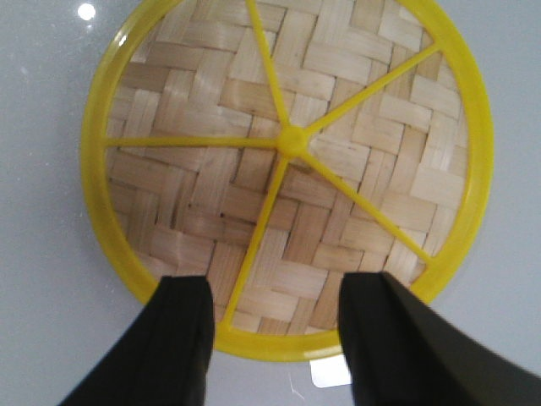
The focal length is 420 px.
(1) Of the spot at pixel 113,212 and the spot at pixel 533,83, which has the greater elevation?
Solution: the spot at pixel 113,212
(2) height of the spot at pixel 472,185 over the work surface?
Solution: 0.9 inches
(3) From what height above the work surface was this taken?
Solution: 9.5 inches
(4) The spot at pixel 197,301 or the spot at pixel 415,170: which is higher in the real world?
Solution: the spot at pixel 197,301
